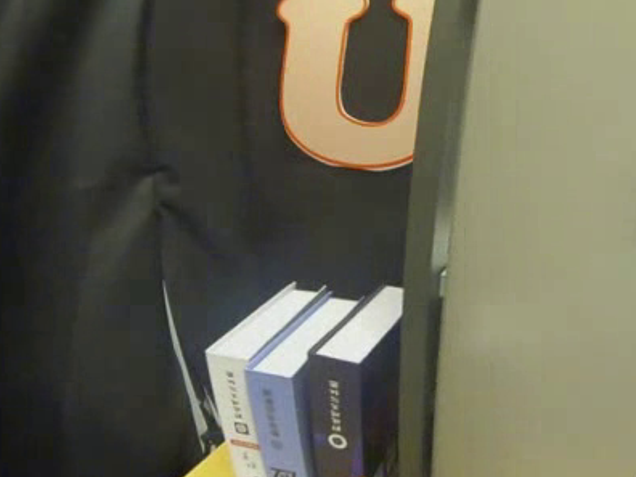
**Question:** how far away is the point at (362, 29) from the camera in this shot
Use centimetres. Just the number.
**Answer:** 70.9

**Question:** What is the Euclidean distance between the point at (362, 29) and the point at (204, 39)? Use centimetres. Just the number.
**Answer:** 29.7

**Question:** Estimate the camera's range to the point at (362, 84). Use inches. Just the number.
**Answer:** 28.6

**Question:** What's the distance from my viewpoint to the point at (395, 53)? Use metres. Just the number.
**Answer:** 0.689

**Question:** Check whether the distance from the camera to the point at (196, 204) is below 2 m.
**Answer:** yes

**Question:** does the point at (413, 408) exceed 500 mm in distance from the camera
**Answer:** no

